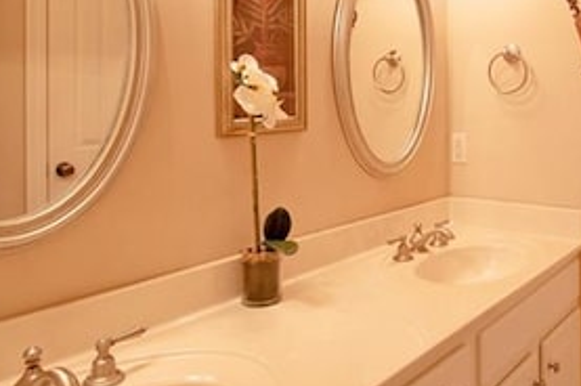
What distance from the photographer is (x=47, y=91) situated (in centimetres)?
116

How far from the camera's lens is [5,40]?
110cm

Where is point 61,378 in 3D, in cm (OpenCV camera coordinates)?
(-35, 29, 107)

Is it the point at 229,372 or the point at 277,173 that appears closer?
the point at 229,372

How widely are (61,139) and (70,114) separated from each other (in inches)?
2.0

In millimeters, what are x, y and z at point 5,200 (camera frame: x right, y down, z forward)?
(-480, -4, 1140)

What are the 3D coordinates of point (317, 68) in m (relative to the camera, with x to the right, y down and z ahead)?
(0.09, -0.38, 1.61)

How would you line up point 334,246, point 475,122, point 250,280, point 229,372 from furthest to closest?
point 475,122
point 334,246
point 250,280
point 229,372

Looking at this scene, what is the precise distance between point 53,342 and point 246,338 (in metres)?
0.34

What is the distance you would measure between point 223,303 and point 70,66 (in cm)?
64

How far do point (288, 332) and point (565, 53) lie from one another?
51.1 inches

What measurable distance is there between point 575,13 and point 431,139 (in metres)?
0.72

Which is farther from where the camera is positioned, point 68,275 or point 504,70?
point 504,70

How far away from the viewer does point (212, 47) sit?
1362mm

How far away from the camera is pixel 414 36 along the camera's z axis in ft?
6.13

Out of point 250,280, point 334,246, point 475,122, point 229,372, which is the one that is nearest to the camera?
point 229,372

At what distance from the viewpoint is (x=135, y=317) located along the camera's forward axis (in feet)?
4.30

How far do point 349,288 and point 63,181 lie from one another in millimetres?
712

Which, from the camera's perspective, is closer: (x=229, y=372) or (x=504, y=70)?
(x=229, y=372)

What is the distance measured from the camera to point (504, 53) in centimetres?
182

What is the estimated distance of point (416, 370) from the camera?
1.09m

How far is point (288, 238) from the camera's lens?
57.5 inches

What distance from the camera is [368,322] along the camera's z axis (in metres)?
1.25
